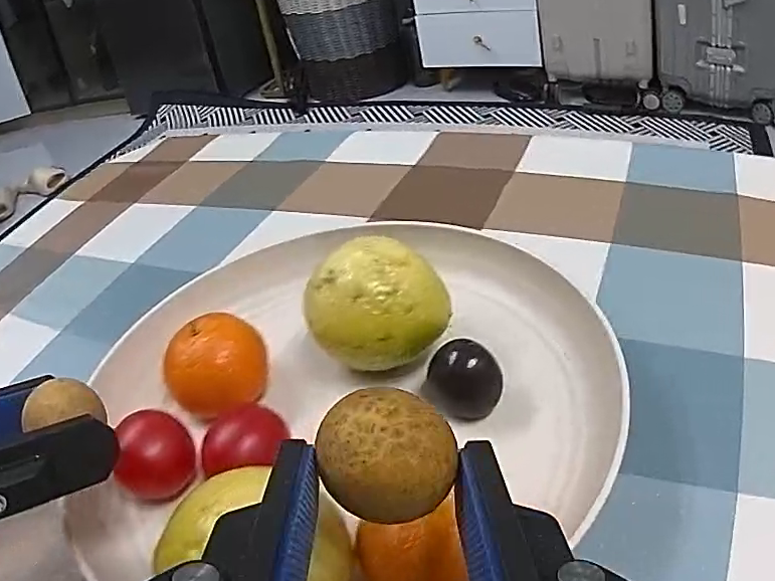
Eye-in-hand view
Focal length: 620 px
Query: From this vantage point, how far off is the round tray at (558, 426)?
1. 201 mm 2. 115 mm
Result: 1.
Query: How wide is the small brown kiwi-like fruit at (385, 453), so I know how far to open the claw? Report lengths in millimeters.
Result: 29 mm
